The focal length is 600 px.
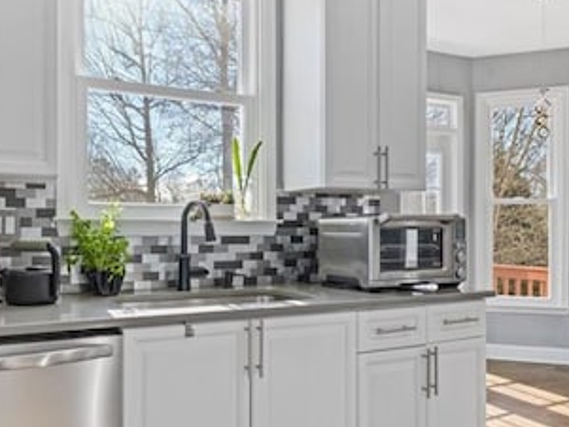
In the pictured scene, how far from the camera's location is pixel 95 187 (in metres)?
2.60

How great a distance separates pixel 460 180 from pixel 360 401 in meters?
3.79

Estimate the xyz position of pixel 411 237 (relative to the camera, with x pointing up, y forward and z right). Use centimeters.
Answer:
(-11, 282, 55)

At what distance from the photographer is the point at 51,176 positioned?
6.96ft

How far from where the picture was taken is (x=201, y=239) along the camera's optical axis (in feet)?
9.18

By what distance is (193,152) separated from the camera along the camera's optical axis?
9.54ft

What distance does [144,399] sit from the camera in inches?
74.6

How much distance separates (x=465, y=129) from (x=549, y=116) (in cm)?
68

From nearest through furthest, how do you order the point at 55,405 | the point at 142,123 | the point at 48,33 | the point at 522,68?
the point at 55,405
the point at 48,33
the point at 142,123
the point at 522,68

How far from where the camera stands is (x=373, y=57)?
3.05 metres

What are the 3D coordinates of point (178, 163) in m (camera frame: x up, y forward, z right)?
(0.24, 2.86, -0.52)

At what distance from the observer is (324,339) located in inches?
91.5

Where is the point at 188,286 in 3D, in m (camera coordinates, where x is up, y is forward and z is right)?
(-0.32, 2.62, -0.43)

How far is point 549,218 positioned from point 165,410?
4.79 m

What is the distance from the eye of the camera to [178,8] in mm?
2899

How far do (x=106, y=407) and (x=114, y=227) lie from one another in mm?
862

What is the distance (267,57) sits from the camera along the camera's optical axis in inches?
120

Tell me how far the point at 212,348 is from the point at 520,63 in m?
4.83

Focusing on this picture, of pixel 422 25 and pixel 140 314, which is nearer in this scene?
pixel 140 314

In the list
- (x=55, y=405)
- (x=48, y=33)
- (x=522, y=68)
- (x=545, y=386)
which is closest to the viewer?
(x=55, y=405)

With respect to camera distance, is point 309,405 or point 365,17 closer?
point 309,405

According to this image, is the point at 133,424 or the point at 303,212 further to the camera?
the point at 303,212

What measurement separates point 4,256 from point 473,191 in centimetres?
456
